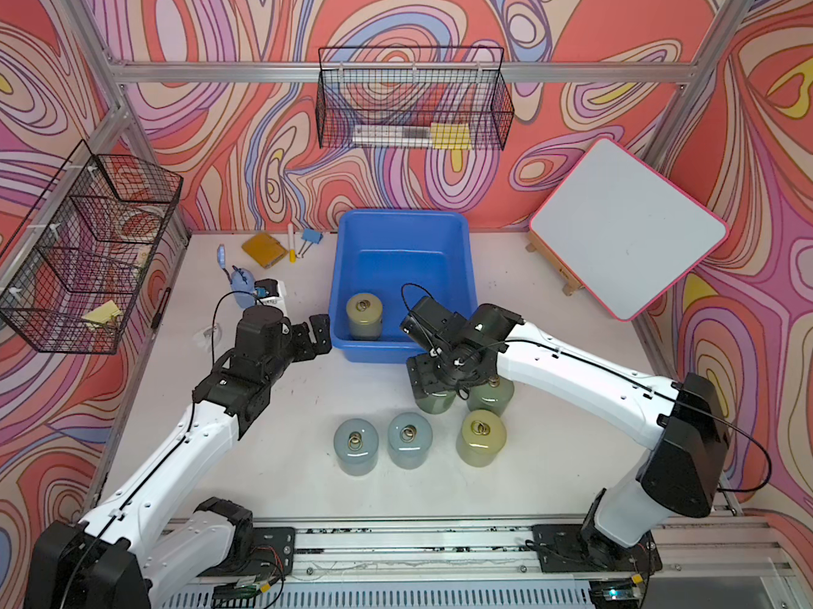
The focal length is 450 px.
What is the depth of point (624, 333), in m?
1.014
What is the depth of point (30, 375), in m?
0.727
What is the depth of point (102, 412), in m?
0.906
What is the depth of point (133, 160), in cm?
83.4
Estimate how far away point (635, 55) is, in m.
0.911
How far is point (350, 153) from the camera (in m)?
1.086
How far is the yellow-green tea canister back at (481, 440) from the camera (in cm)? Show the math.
Actual size ≈ 8.8 cm
Opposite edges: (456, 440), (506, 440)
Apparent size = 506 - 456 = 50 px
Distance = focal length * actual size / apparent size = 450 * 8.8 / 50 = 79.2 cm
